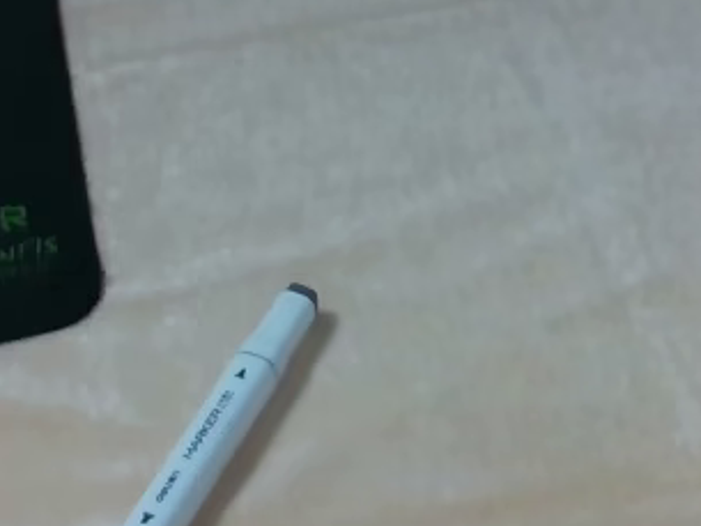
Can you tell me which is farther away, the point at (x=387, y=361) or the point at (x=106, y=113)?
the point at (x=106, y=113)
From this vantage point, how far off is the point at (x=681, y=111) in centimetres? Roughly is fine. Say it as you would aloud.
fifty-four centimetres
Based on this photo, what's the distance between the point at (x=244, y=258) and the point at (x=573, y=465) in centimetres? Roughly is fine. Say it as you would aloud.
fifteen centimetres
Say the depth of the point at (x=244, y=258). Measure in centimetres. Roughly is fine. Say it as you would aloud.
fifty-one centimetres
How far away from the viewer does the point at (x=573, y=465) sit in centimetres? Roughly is fine. Say it as you would aloud.
forty-three centimetres
Compute the depth of the point at (x=327, y=442) in camera coordinates. Measure in centimetres. Roughly is fine. Say it as you would aloud.
forty-five centimetres
Judging from the image, how far is the point at (x=681, y=111) from the point at (x=387, y=361) in centimetres? Roughly is fine. Say it as you would aloud.
seventeen centimetres
What is the direct line distance between the point at (x=106, y=113) and the point at (x=286, y=384) in centimetres? Roughly is fine. Say it as you would aloud.
sixteen centimetres
